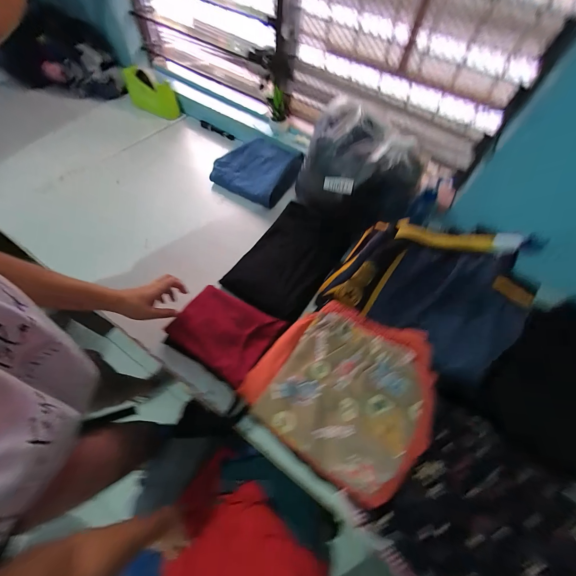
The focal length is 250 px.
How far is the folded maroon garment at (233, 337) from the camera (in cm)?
50.2
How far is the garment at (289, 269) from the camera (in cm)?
60.5
